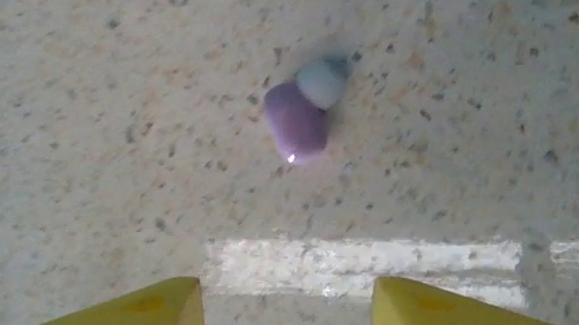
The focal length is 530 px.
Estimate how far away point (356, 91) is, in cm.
13.8
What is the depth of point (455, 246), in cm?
13.9
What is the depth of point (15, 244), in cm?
21.1
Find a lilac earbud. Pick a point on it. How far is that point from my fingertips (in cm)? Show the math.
Where the fingertips would meet: at (286, 304), depth ≈ 9.3 cm
Lilac earbud: at (296, 103), depth ≈ 13.2 cm
Ahead = object depth - fingertip depth = 13.2 - 9.3 = 3.9 cm
Right of the fingertips ≈ 0.3 cm
Down from the fingertips ≈ -3.6 cm
Total distance = sqrt(ahead^2 + right^2 + down^2) = sqrt(3.9^2 + 0.3^2 + (-3.6)^2) = 5.3 cm
